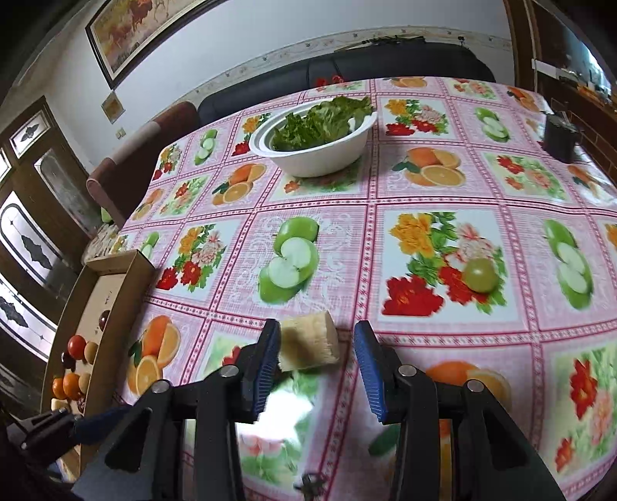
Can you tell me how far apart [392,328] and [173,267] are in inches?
9.36

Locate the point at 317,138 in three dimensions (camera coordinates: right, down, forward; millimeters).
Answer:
(3, -134, 227)

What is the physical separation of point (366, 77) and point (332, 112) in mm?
1093

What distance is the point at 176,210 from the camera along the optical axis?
31.7cm

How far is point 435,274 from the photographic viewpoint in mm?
148

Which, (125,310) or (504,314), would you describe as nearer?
(504,314)

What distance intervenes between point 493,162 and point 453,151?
0.171 feet

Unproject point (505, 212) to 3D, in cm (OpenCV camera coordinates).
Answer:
(16.5, -4.6, 15.3)

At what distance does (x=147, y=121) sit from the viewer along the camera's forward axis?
1.442 m

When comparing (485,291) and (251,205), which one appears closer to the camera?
(485,291)

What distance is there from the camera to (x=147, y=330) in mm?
194

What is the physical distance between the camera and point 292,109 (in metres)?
0.272

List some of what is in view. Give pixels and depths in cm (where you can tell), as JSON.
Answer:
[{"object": "pale fruit chunk", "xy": [309, 343], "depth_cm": 12.0}, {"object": "tabletop", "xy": [423, 216], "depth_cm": 17.8}, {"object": "dark sofa", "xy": [385, 62]}]

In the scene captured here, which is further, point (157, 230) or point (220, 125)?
point (220, 125)

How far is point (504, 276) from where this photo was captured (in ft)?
0.418

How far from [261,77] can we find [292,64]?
208 mm

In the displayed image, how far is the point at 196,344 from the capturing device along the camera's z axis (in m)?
0.169

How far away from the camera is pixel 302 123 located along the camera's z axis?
24.8cm
